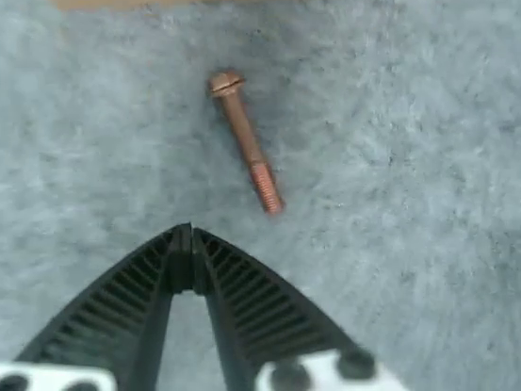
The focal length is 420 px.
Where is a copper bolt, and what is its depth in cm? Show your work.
Pixel: (245, 140)
Edges: (222, 71), (267, 212)
Span in the image = √((267 - 222)² + (212 - 71)²) = 148 px
Real span ≈ 7.5 cm
Depth = focal length · real span / span in the image = 420 · 7.5 / 148 = 21.3 cm
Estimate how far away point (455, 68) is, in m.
0.253
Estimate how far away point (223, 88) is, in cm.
20.3
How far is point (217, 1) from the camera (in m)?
0.215
